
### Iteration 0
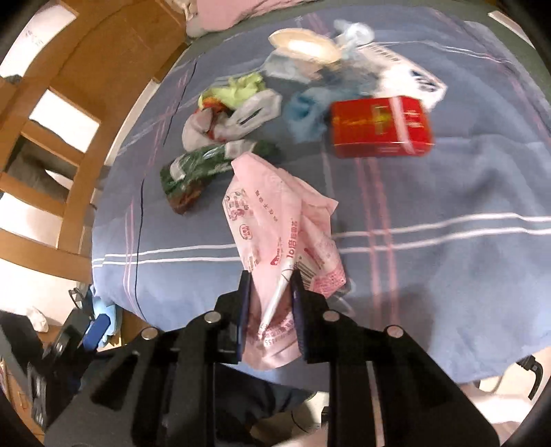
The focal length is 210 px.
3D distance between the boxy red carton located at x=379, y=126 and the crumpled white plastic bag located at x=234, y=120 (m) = 0.157
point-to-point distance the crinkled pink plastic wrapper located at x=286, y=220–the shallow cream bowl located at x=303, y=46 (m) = 0.219
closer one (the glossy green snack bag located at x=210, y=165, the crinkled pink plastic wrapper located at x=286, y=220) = crinkled pink plastic wrapper

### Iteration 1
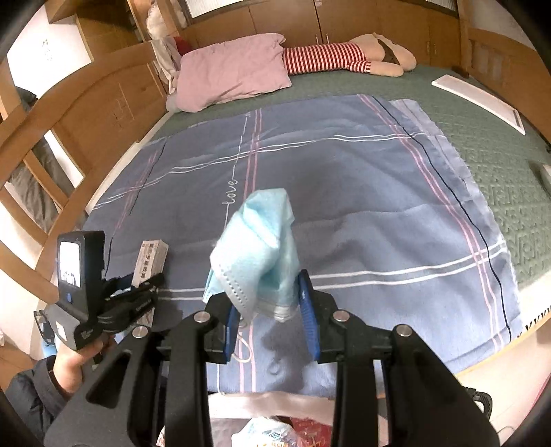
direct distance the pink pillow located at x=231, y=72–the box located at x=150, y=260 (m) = 0.797
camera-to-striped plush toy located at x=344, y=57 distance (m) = 0.706
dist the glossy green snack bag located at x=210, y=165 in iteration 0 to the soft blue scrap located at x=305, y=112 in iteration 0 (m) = 0.105
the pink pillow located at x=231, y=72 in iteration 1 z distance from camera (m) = 0.698
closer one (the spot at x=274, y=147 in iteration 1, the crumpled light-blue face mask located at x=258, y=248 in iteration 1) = crumpled light-blue face mask located at x=258, y=248 in iteration 1
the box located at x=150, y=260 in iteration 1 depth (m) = 0.274
